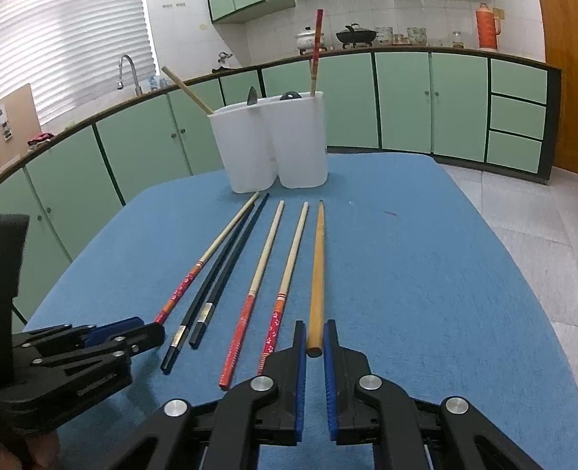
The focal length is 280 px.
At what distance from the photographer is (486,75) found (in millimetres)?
1123

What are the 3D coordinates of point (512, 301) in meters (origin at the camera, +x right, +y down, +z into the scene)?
(0.170, 0.048, 0.159)

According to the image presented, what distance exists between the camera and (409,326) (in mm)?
169

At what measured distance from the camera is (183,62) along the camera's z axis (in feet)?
6.419

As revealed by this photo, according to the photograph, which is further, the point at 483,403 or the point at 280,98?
the point at 280,98

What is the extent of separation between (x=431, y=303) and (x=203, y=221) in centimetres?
28.8

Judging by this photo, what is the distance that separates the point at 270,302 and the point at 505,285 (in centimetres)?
19.3

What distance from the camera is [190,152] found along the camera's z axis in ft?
5.467

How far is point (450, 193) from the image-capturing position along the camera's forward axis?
30.9cm

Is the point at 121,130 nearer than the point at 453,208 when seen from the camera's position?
No

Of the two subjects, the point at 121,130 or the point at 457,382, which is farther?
the point at 121,130

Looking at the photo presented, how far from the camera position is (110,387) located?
0.357ft

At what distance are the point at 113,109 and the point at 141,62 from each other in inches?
33.16

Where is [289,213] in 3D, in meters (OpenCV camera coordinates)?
(0.000, -0.025, 0.328)

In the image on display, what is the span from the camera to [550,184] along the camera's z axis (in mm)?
1218

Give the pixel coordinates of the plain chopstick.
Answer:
[316, 279]

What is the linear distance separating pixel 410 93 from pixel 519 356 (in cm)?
178.4

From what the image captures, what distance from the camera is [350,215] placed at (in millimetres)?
302
